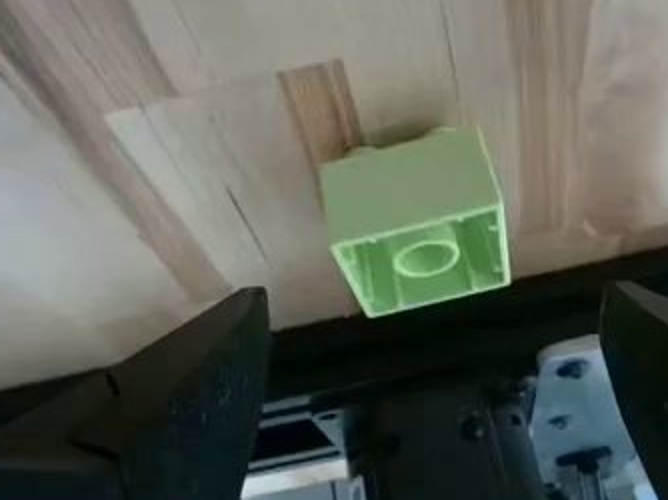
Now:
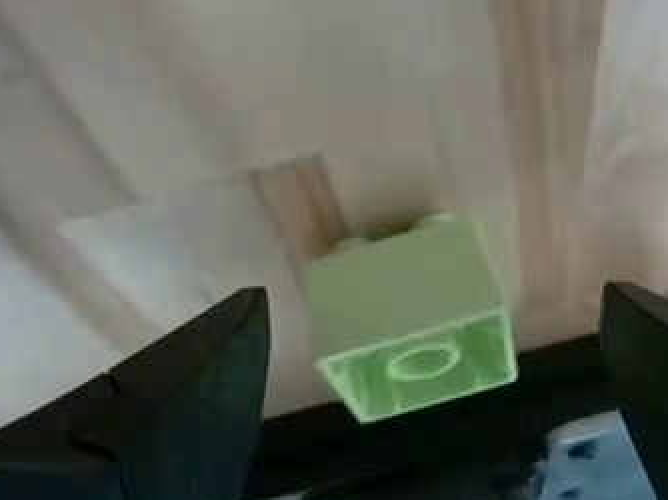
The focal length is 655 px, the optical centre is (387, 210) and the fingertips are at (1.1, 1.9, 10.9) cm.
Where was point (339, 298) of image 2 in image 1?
[352, 197]
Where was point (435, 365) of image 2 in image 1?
[437, 262]
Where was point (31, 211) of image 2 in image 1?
[84, 98]
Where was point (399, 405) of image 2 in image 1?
[402, 301]
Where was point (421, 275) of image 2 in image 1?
[426, 177]
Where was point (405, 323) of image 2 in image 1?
[410, 215]
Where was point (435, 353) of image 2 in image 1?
[437, 249]
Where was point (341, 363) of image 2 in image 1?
[350, 250]
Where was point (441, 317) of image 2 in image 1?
[443, 211]
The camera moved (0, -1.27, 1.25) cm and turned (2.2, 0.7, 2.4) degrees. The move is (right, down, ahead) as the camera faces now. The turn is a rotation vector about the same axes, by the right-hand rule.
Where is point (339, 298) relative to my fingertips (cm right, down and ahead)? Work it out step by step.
Same point in image 1: (352, 197)
Lens distortion: small
Without the rotation = (352, 197) rotated by (-2.2, -0.7, -2.4) degrees = (344, 224)
Disparity in y = 224 − 298 = -74 px
Pixels from centre = 224 − 210 = 14 px
Depth = (focal length × move down − pixels from centre × move ahead) / disparity = (655 × (-1.27) − 14 × 1.25) / (-74) = (-831.85 − 17.5) / (-74) = -849.35 / (-74) = 11.5 cm
Right of the camera = (x − centre x) × depth / focal length = (339 − 387) × 11.5 / 655 = -0.8 cm
Down from the camera = (y − centre y) × depth / focal length = (298 − 210) × 11.5 / 655 = 1.5 cm
Offset = (right, down, depth) − fingertips = (-0.8, 1.5, 11.5) − (1.1, 1.9, 10.9) = (-1.9, -0.4, 0.6) cm
Would closing now pinch that exact spot? maybe
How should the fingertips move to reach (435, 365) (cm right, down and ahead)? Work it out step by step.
Same point in image 1: (437, 262)
Lens distortion: small
Without the rotation = (437, 262) rotated by (-2.2, -0.7, -2.4) degrees = (432, 285)
Disparity in y = 285 − 365 = -80 px
Pixels from centre = 285 − 210 = 75 px
Depth = (focal length × move down − pixels from centre × move ahead) / disparity = (655 × (-1.27) − 75 × 1.25) / (-80) = (-831.85 − 93.75) / (-80) = -925.6 / (-80) = 11.6 cm
Right of the camera = (x − centre x) × depth / focal length = (435 − 387) × 11.6 / 655 = 0.9 cm
Down from the camera = (y − centre y) × depth / focal length = (365 − 210) × 11.6 / 655 = 2.7 cm
Offset = (right, down, depth) − fingertips = (0.9, 2.7, 11.6) − (1.1, 1.9, 10.9) = (-0.2, 0.8, 0.7) cm
Would closing now pinch that exact spot? maybe
